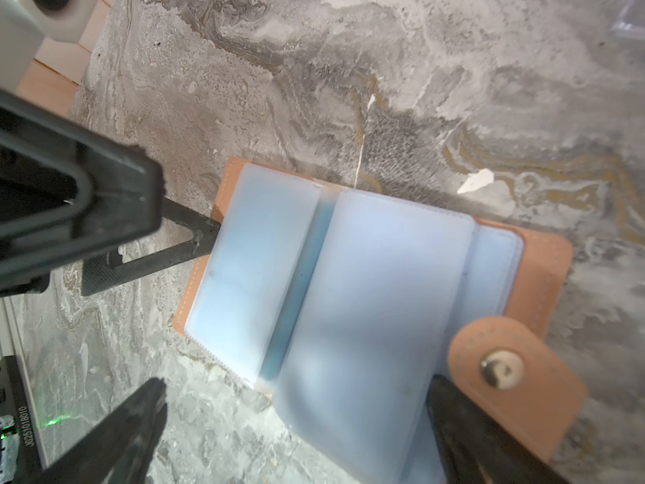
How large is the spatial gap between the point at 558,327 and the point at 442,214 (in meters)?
0.049

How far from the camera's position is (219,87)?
0.196m

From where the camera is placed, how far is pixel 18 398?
24.3 centimetres

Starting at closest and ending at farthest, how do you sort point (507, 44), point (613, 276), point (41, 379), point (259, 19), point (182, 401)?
point (613, 276)
point (507, 44)
point (182, 401)
point (259, 19)
point (41, 379)

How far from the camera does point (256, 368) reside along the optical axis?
126 mm

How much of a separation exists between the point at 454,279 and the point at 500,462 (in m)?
0.048

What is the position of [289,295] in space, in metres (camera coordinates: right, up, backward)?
(-0.016, -0.023, -0.126)

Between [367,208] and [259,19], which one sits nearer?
[367,208]

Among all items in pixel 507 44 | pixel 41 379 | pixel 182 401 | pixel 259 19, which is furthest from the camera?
pixel 41 379

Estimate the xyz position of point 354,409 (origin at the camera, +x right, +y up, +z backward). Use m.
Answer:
(0.011, -0.059, -0.103)

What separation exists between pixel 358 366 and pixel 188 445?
0.122 meters

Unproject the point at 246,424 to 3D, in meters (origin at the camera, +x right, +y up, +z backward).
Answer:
(-0.040, -0.088, -0.138)

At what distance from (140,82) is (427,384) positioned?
0.333 m

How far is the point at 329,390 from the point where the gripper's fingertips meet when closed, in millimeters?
17

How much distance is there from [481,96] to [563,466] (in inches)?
4.82

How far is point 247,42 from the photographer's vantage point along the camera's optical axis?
0.190m

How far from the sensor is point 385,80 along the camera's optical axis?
5.41 inches

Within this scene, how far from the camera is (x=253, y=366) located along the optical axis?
127mm

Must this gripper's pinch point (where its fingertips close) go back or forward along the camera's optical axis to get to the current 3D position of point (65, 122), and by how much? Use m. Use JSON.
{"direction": "back", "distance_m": 0.048}

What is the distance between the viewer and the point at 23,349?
273 millimetres

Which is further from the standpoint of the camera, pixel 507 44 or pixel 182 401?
pixel 182 401

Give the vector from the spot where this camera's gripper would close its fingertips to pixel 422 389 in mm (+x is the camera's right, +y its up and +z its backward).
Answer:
(42, 2, -2)

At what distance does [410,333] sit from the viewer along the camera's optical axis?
10.2cm

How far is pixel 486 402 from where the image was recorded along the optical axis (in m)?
0.071

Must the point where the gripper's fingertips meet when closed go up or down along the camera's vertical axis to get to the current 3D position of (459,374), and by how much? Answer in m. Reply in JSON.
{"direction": "up", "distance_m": 0.018}

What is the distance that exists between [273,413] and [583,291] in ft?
0.429

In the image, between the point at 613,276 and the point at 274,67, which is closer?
the point at 613,276
